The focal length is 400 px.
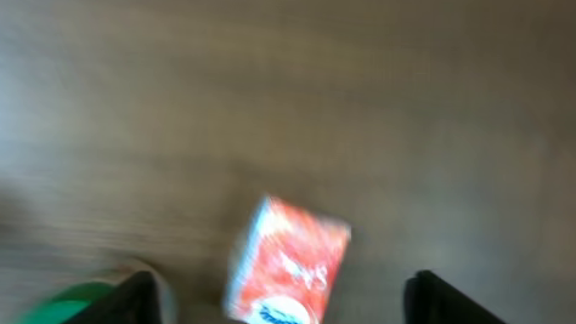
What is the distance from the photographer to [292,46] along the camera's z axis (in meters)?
0.253

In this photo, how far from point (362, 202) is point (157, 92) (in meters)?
0.146

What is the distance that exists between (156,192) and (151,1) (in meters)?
0.117

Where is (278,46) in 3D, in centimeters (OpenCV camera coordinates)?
(-0.6, -7.4, 25.2)

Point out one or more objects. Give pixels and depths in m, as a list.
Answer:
- red-and-white packet (288, 271): 0.211 m

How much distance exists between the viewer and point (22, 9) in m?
0.227

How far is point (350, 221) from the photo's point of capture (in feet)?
0.836

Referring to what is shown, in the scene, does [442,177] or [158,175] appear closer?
[158,175]

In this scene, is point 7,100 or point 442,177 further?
point 442,177

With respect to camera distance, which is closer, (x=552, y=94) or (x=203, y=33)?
(x=203, y=33)

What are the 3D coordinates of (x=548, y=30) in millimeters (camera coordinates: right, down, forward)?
(191, -96, 285)

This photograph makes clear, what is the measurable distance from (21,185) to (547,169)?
1.127 feet

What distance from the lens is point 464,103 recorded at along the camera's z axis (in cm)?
27.2

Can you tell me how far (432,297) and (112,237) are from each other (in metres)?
0.199

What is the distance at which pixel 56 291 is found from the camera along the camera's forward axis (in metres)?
0.226

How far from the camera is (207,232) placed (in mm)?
240

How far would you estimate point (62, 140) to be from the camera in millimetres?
229

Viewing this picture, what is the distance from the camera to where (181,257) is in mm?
237
